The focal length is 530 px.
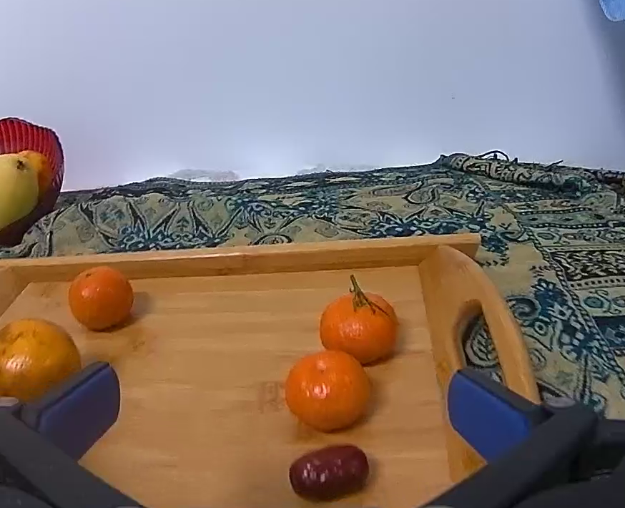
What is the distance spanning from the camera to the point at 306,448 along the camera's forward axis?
0.224m

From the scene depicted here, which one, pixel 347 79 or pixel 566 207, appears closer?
pixel 566 207

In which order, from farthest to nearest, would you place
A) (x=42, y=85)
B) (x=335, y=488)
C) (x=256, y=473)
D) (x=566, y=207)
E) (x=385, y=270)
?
(x=42, y=85) > (x=566, y=207) > (x=385, y=270) > (x=256, y=473) > (x=335, y=488)

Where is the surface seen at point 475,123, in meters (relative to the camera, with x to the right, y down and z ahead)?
(0.209, -0.166, 0.647)

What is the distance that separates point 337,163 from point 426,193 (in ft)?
0.672

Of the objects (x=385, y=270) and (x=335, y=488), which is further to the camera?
(x=385, y=270)

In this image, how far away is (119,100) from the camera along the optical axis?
0.668 meters

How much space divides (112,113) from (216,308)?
0.466 metres

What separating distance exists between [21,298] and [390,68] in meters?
0.489

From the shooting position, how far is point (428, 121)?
651mm

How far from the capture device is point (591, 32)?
0.578 meters

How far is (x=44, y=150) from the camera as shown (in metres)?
0.552

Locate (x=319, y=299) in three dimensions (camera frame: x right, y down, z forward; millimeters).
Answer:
(4, 28, 327)

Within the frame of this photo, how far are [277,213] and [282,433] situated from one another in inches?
10.61

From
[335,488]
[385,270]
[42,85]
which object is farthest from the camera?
[42,85]

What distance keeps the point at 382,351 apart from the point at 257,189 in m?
0.342

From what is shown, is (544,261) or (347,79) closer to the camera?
(544,261)

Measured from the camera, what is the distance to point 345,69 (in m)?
0.631

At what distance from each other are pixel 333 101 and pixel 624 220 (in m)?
0.380

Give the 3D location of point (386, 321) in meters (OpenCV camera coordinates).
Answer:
(0.037, 0.033, 0.262)

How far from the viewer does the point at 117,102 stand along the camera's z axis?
2.196ft

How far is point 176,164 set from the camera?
70.3cm

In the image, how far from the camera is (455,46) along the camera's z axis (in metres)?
0.606
